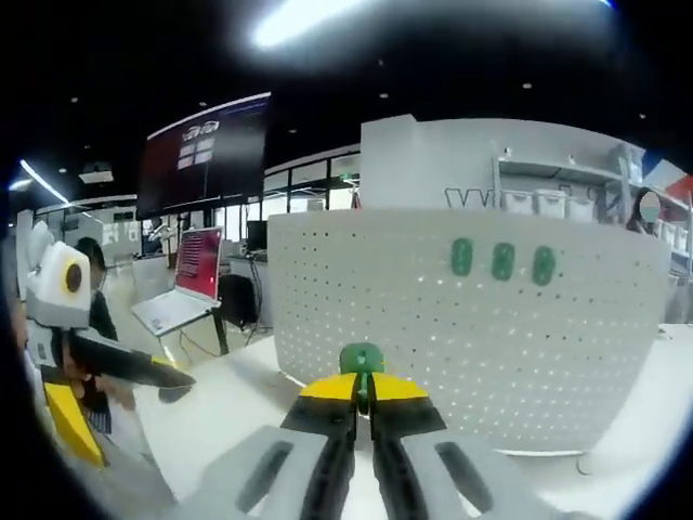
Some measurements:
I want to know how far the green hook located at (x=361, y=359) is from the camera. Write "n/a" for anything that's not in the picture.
13 centimeters.

